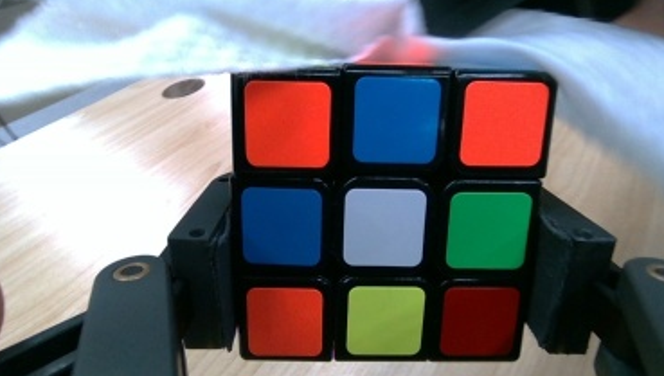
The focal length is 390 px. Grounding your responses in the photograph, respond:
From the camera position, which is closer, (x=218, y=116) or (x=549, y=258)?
(x=549, y=258)

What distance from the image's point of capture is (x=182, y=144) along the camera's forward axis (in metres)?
0.343

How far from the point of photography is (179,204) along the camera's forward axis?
0.277m

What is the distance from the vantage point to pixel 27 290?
0.232 meters

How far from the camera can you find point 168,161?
0.325 meters

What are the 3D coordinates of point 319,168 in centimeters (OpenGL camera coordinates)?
(-0.2, 0.4, -7.5)

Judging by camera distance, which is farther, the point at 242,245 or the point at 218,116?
the point at 218,116

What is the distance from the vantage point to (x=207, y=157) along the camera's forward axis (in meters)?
0.321

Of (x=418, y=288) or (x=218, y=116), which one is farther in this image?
(x=218, y=116)

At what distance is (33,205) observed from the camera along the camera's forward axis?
0.301 meters

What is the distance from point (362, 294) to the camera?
0.077 metres

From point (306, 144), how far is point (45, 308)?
0.228 metres

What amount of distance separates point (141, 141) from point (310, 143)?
0.336 meters

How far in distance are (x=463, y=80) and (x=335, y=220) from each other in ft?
0.115

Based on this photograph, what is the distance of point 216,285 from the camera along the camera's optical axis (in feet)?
0.231

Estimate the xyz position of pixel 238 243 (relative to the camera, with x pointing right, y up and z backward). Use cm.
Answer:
(-1.9, -1.1, -7.8)

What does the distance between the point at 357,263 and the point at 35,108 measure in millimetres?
1624

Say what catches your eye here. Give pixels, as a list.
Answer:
- wipe (220, 18)
